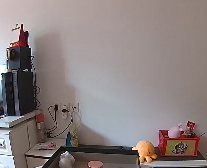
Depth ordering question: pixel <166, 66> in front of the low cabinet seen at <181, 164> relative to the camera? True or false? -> false
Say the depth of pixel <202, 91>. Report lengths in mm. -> 1466
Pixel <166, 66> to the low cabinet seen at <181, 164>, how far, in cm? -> 80.7
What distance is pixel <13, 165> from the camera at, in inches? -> 44.1
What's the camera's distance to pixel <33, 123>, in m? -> 1.452
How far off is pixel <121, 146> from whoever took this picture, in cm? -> 143.8
